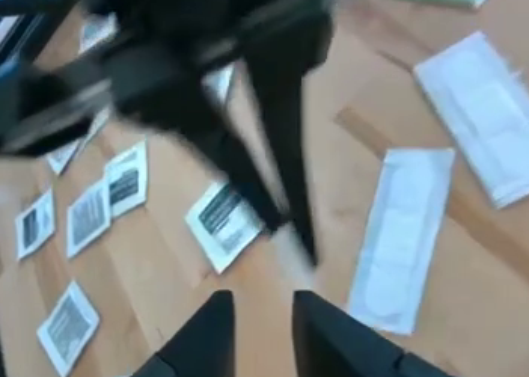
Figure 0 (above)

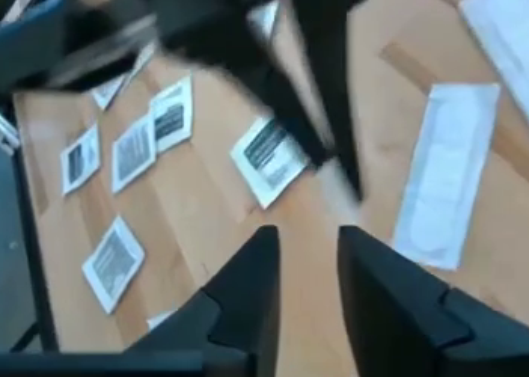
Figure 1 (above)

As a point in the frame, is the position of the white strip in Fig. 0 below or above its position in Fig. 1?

below

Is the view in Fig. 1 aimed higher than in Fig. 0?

no

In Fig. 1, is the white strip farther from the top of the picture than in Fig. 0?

no

